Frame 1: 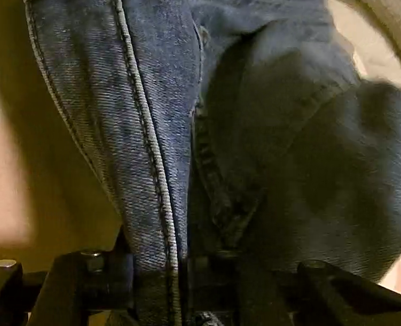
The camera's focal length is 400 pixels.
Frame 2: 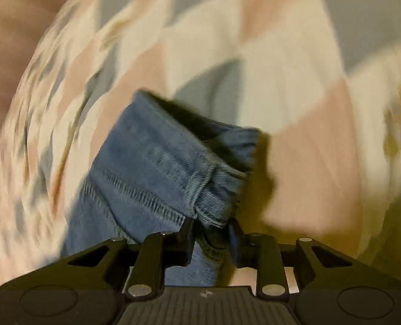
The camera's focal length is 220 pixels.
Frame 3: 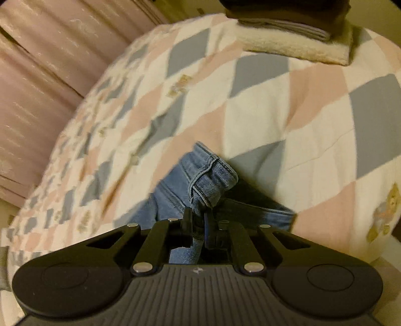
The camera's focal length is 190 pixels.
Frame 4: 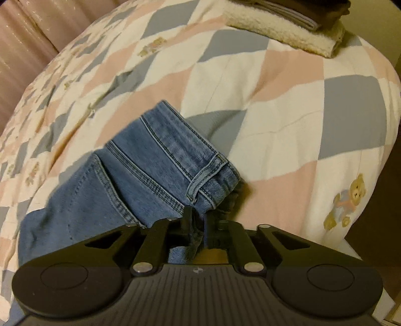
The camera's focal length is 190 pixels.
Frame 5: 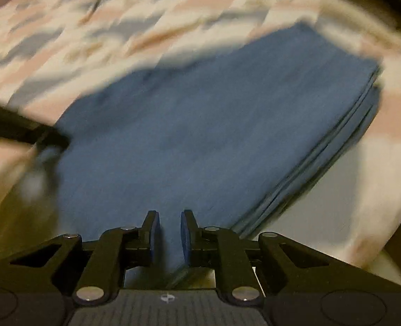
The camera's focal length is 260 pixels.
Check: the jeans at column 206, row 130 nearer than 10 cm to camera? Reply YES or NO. NO
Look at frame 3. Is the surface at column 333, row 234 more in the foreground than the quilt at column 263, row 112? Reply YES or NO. YES
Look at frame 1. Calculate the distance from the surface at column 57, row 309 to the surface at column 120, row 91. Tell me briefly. It comes to 8.4 cm.
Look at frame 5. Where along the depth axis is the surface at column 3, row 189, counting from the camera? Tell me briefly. It's 22.3 cm away.
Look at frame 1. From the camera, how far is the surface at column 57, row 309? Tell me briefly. That's 7.0 cm.
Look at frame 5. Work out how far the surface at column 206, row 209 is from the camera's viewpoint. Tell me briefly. It's 19.3 cm away.
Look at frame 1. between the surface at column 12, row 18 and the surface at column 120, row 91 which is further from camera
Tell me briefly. The surface at column 12, row 18 is farther.
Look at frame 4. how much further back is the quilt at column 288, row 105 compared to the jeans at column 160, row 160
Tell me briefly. Estimated 3.4 cm.
